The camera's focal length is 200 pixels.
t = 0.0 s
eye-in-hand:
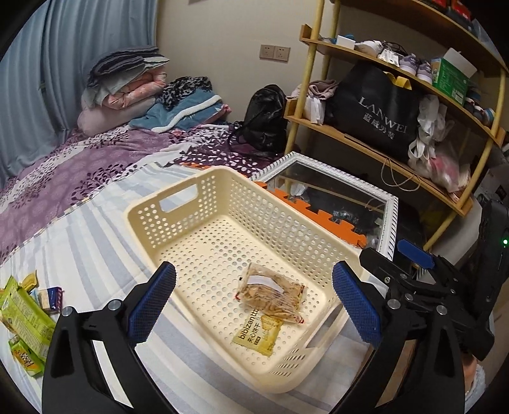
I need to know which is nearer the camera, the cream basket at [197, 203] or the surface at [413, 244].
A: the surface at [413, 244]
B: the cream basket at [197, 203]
A

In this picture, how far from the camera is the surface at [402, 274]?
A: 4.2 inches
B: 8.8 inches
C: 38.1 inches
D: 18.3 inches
A

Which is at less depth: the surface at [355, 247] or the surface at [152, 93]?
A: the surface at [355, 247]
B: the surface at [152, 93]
A

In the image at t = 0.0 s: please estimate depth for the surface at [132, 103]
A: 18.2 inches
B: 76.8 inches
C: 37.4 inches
C

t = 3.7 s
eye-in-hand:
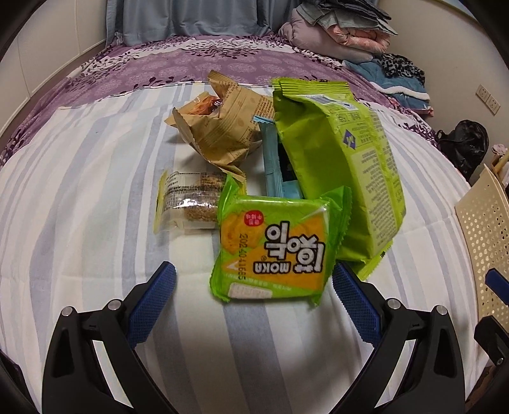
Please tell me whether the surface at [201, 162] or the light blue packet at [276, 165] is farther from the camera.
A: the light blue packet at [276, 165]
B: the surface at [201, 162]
B

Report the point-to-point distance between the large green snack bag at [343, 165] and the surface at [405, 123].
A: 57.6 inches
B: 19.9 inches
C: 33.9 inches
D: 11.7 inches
C

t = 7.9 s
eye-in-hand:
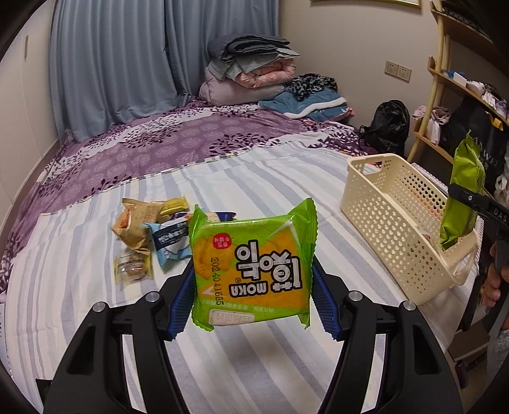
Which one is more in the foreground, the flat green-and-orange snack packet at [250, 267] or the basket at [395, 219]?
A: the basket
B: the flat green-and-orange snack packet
B

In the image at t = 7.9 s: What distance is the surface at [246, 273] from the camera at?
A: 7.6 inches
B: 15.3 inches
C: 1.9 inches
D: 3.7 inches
D

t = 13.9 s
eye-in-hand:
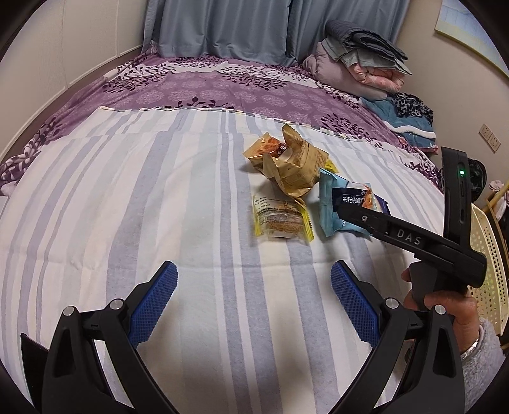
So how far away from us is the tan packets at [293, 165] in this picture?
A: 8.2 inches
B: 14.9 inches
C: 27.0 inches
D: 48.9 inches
A

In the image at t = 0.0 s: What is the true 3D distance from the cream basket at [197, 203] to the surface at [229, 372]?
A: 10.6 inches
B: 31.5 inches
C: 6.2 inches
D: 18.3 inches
A

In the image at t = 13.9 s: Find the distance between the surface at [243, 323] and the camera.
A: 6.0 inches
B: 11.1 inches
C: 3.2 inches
A

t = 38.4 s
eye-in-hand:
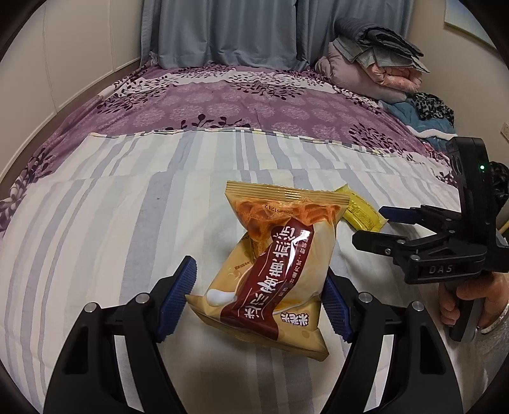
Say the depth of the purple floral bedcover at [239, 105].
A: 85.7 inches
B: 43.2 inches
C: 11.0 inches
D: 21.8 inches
D

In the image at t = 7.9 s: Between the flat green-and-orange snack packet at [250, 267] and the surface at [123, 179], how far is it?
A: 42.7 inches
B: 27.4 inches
B

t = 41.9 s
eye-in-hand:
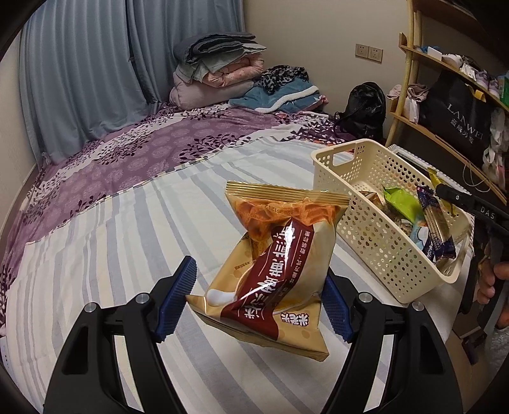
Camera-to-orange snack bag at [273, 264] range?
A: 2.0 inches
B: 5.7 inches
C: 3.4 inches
C

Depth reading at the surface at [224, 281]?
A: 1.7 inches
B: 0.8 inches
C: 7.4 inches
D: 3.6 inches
D

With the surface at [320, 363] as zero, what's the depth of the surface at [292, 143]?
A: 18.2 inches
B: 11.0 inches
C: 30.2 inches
A

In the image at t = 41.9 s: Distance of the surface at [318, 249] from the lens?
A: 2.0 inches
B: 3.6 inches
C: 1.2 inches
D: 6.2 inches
B

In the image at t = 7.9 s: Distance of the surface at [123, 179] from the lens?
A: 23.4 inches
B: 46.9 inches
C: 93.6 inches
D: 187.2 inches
A

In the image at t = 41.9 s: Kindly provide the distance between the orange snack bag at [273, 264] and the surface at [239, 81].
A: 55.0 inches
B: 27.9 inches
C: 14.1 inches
A

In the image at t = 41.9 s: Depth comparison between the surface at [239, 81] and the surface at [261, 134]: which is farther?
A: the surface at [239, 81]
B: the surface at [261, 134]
A

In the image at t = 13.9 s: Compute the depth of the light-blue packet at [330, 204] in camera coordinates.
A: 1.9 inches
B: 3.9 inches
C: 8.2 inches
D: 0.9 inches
C

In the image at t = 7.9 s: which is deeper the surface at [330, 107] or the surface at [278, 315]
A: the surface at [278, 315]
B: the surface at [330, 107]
B

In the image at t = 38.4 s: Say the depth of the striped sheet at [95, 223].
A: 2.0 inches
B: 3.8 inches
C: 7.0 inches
C

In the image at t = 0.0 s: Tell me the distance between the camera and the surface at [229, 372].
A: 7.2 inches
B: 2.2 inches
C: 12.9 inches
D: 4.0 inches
A

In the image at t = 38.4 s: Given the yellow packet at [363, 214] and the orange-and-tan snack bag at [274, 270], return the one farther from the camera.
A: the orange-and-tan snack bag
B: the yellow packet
B

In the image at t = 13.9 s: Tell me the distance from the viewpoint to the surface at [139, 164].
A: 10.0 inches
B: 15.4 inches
A

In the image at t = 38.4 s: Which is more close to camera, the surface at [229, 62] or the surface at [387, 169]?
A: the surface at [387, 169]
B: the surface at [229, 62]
A

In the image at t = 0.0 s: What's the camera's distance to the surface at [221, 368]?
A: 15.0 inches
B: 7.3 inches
B

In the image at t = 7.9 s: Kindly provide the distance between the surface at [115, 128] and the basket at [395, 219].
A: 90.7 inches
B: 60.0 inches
B

